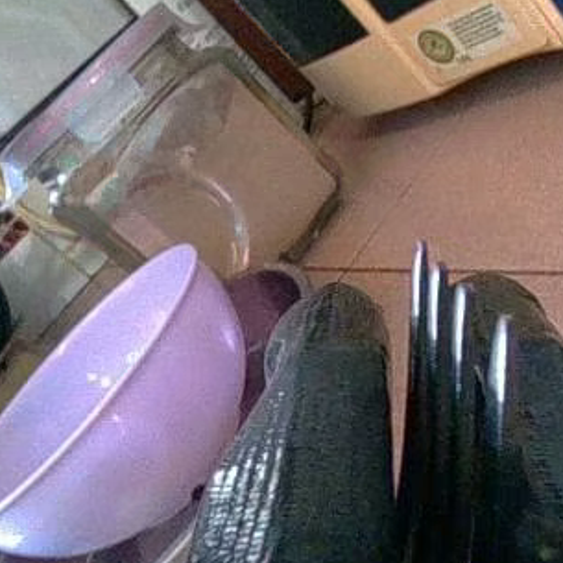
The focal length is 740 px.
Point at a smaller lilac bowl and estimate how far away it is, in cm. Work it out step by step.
Location: (120, 423)
Endpoints: (14, 555), (228, 296)
Span in pixels = sqrt((228 - 14)^2 + (555 - 296)^2) = 336 px
Physical span: about 12.2 cm
Distance = focal length * physical span / span in pixels = 740 * 12.2 / 336 = 26.9 cm
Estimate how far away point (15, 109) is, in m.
0.356
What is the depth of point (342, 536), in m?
0.057
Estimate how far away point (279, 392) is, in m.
0.069
